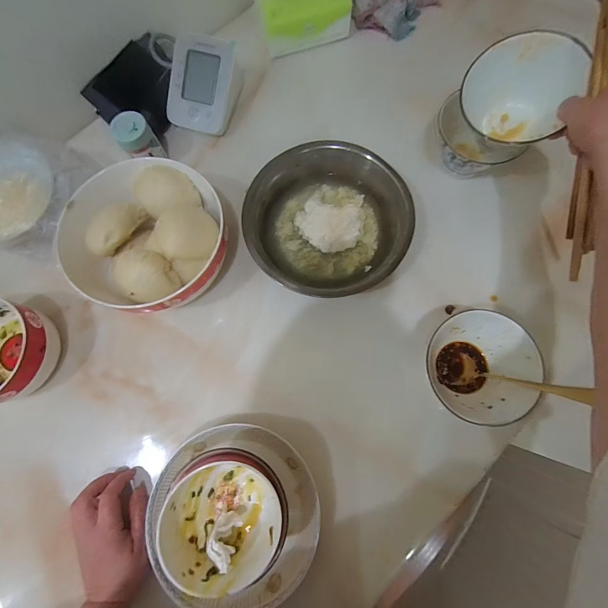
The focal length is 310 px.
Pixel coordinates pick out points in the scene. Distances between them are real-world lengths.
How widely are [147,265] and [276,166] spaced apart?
0.219m

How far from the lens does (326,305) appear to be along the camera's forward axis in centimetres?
43.7

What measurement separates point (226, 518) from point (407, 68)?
0.682m

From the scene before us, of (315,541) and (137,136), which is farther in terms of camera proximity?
(137,136)

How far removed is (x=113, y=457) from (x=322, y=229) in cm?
42.0

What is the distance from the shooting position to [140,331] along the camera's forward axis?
43.4 centimetres

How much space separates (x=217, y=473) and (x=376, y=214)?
0.395 meters

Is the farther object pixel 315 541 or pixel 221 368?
pixel 221 368

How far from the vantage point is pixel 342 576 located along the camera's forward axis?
0.362 m

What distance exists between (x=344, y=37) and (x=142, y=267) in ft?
1.709

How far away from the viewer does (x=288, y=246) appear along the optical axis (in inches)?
17.90

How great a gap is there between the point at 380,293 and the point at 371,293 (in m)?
0.012

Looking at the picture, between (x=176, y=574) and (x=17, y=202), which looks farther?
(x=17, y=202)

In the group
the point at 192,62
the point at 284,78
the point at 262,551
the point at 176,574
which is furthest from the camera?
the point at 284,78

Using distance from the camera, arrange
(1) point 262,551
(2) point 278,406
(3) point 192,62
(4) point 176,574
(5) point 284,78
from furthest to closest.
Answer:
1. (5) point 284,78
2. (3) point 192,62
3. (2) point 278,406
4. (1) point 262,551
5. (4) point 176,574

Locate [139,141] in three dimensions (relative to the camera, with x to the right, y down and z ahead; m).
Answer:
(-0.232, -0.228, 0.435)

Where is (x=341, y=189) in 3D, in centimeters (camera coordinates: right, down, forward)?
(5.8, -17.4, 47.2)

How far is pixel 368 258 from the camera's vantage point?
0.445m

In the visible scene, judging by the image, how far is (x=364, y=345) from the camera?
0.432 m

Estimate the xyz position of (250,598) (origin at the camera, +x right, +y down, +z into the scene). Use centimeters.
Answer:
(-5.8, 32.3, 33.9)

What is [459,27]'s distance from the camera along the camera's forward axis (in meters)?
0.527

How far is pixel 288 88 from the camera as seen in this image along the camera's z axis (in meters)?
0.534

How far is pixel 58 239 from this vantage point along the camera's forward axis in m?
0.378
